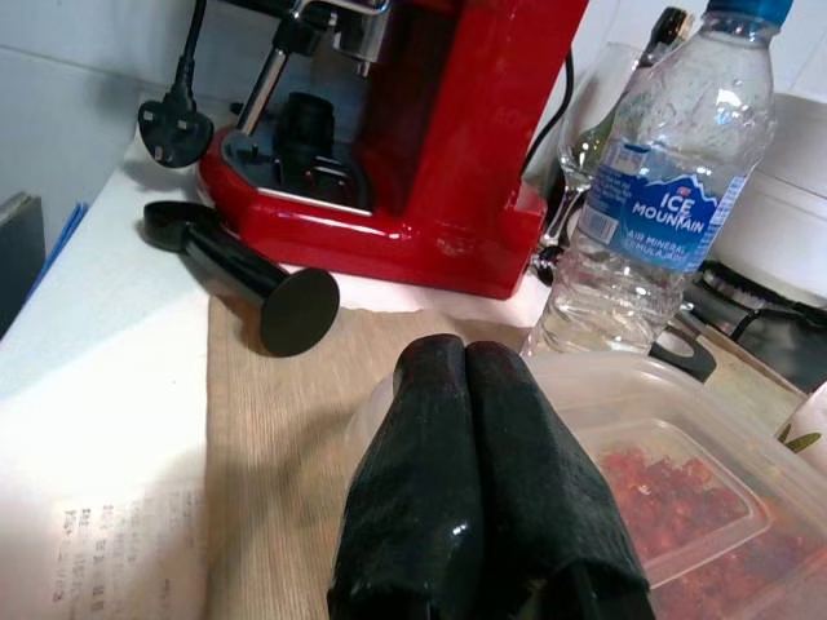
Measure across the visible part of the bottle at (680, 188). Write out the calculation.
Physical size: about 6.0 cm
Opposite edges: (607, 149), (727, 214)
Size in the image = sqrt((727 - 607)^2 + (214 - 149)^2) = 136 px
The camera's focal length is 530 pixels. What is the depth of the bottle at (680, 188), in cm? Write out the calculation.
Distance from the camera = focal length * physical size / size in the image = 530 * 6.0 / 136 = 23.4 cm
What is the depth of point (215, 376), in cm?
23.4
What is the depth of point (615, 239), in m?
0.24
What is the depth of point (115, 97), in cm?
46.1
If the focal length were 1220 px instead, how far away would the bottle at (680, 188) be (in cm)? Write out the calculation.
Distance from the camera = focal length * physical size / size in the image = 1220 * 6.0 / 136 = 53.8 cm
